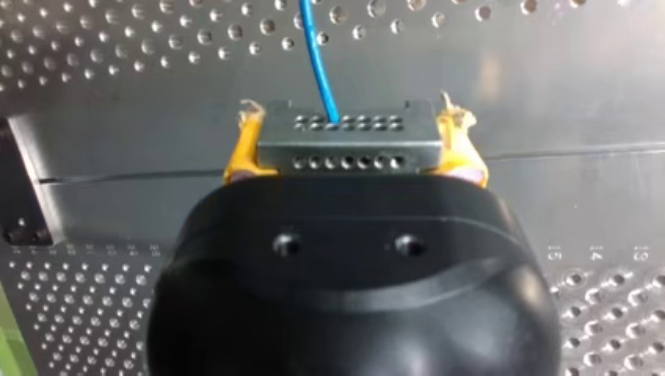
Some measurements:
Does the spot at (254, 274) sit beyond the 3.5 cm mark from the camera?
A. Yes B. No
A

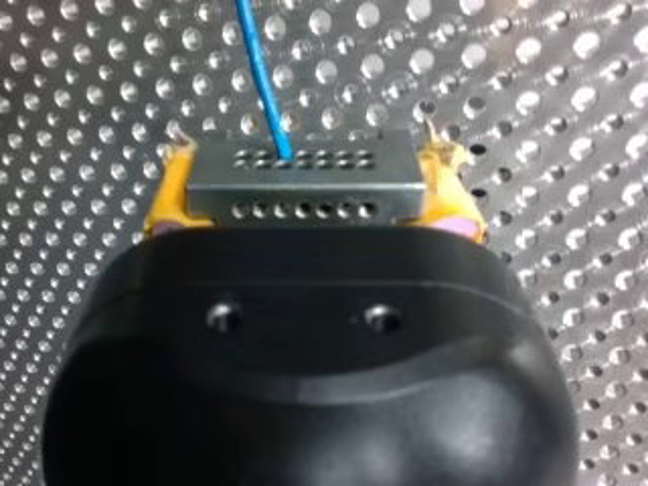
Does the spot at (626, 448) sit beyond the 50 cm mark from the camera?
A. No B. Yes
A

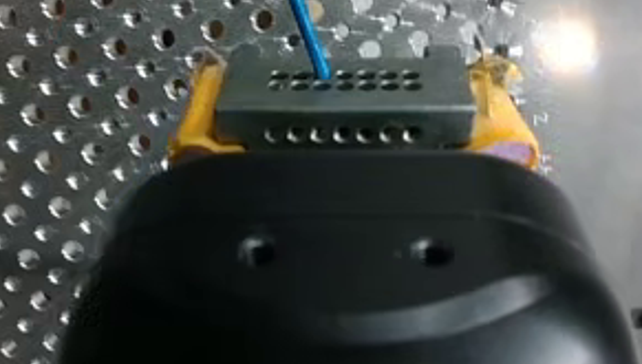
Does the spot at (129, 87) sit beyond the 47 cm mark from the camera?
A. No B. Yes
A

